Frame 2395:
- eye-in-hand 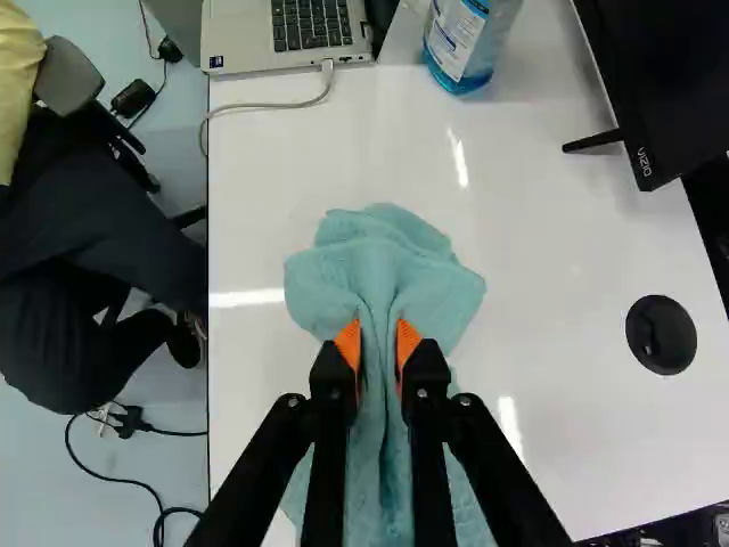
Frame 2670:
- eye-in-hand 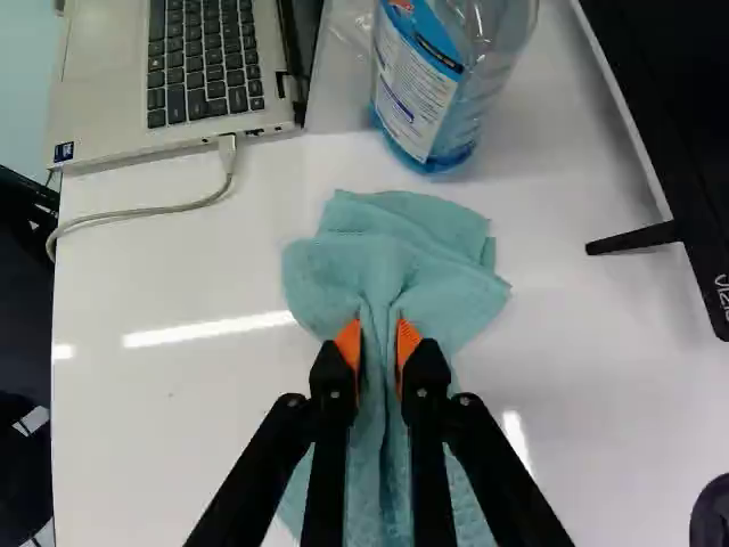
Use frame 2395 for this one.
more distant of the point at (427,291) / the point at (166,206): point at (166,206)
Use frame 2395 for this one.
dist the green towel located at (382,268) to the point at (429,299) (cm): 3.8
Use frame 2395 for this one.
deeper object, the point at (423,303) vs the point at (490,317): point at (490,317)
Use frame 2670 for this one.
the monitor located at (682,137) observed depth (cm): 18.4
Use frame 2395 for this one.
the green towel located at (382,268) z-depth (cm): 17.7
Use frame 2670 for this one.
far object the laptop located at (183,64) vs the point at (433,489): laptop located at (183,64)
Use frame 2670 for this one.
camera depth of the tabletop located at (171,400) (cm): 19.9
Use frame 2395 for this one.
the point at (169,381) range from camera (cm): 99.8
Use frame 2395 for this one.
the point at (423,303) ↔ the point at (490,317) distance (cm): 15.5
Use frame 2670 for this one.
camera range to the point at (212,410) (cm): 19.9
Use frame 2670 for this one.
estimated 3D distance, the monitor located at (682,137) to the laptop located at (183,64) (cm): 41.3
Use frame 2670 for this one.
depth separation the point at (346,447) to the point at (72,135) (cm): 12.1
